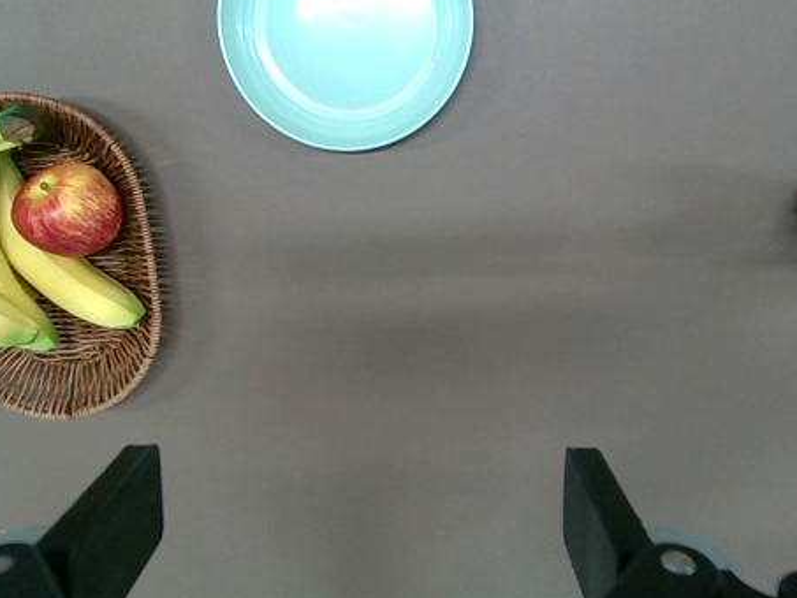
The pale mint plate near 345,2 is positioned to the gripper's left.
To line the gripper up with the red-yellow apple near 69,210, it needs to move 249 millimeters to the left.
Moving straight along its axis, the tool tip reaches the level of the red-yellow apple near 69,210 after 357 millimeters.
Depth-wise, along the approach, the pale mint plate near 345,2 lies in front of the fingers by 392 millimeters.
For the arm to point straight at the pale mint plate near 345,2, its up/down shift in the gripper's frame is 188 millimeters up.
